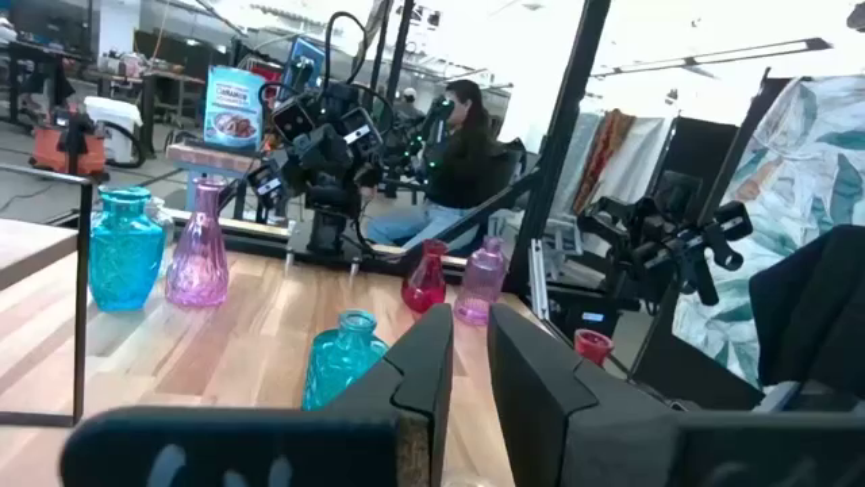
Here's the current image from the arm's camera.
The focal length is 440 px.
Gripper-frame vertical error to the blue vase at (346,352)?
1. down 13.3 cm
2. up 13.3 cm
1. down 13.3 cm

Which way should the end effector shift to line up with the blue vase at (346,352), left or right?
1. right
2. left
2. left

How much further along its pointing direction must the tool tip go to reach the level of the blue vase at (346,352)?
1. 18.9 cm
2. 13.2 cm
1. 18.9 cm

